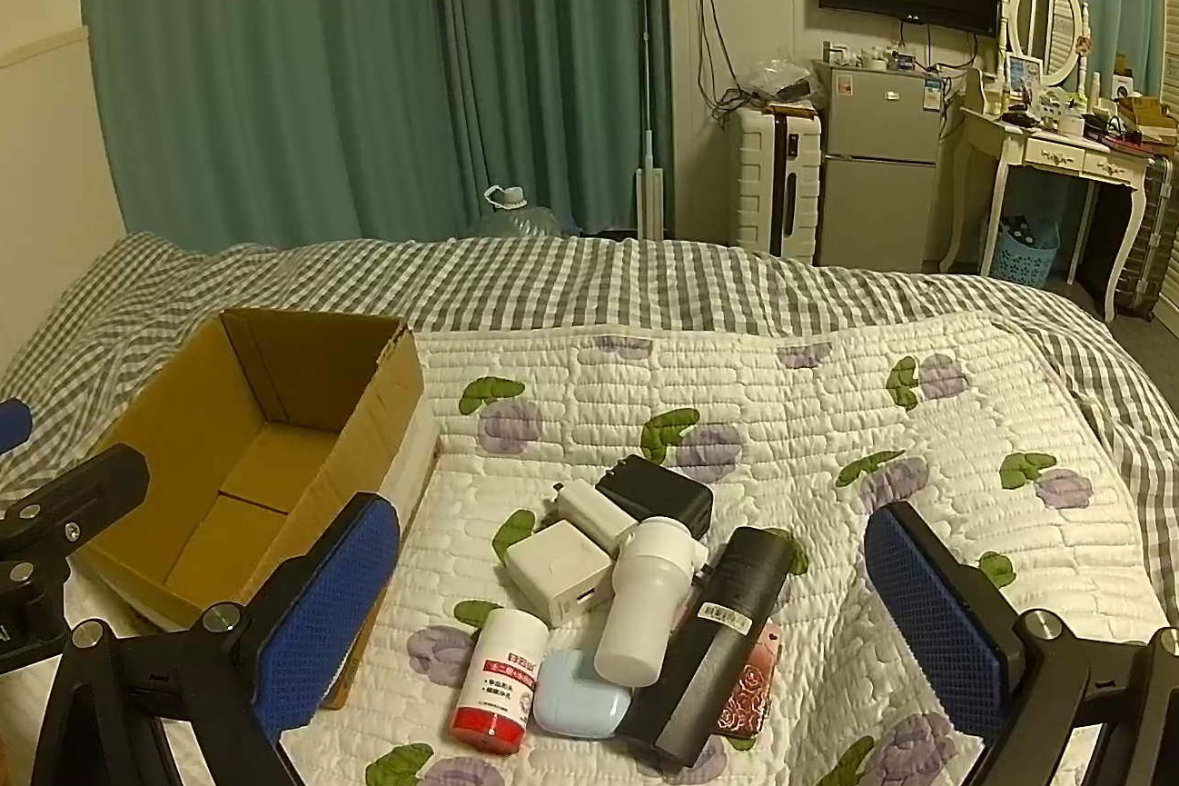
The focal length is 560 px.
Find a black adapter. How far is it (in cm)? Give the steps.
Location: (658, 492)
Edges: (605, 473), (710, 520)
Span in pixels = sqrt((710 - 605)^2 + (520 - 473)^2) = 115 px
Physical span: about 7.3 cm
Distance = focal length * physical span / span in pixels = 560 * 7.3 / 115 = 35.5 cm
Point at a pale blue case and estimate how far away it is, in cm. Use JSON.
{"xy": [581, 696], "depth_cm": 23.6}
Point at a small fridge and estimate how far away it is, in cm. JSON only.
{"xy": [876, 164], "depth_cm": 166.7}
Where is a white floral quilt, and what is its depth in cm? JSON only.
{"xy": [817, 419], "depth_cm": 39.3}
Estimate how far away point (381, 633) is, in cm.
27.1
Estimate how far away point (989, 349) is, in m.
0.399
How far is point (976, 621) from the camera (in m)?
0.065
